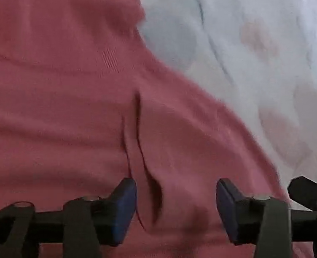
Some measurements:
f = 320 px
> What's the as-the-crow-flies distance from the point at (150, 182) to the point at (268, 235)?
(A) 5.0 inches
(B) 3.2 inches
A
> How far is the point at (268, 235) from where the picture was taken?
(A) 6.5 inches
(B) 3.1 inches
B
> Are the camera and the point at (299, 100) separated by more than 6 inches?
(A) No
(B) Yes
B
